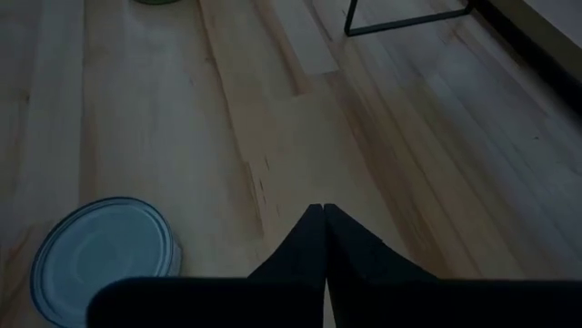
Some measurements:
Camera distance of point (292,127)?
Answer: 30 cm
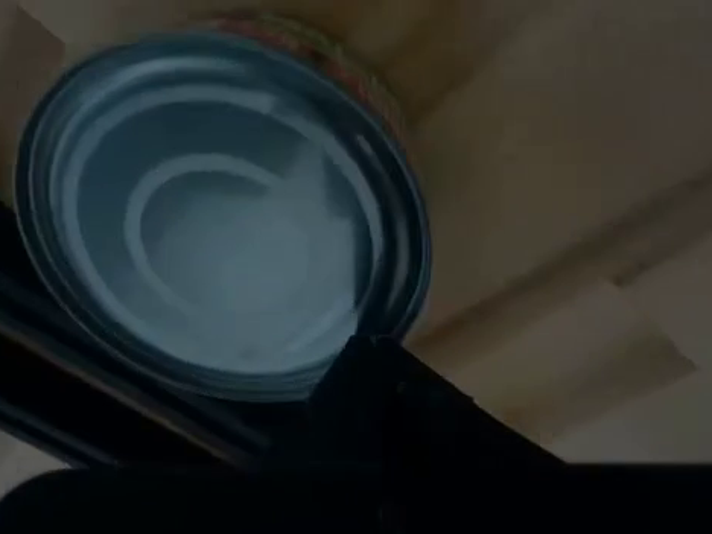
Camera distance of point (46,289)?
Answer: 15 cm
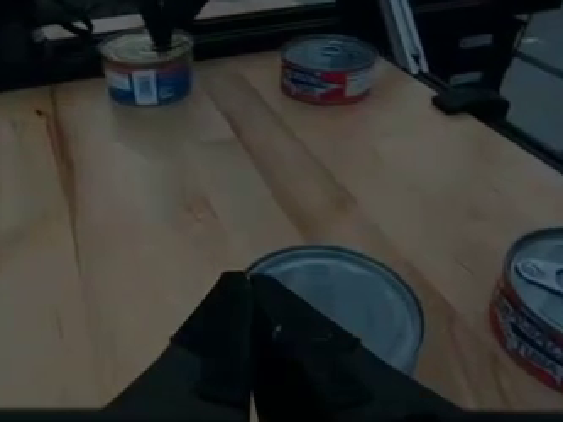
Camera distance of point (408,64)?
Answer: 56 cm
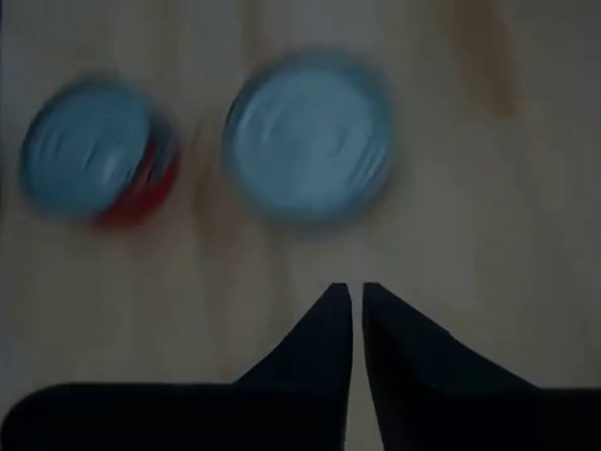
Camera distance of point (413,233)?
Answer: 20 cm
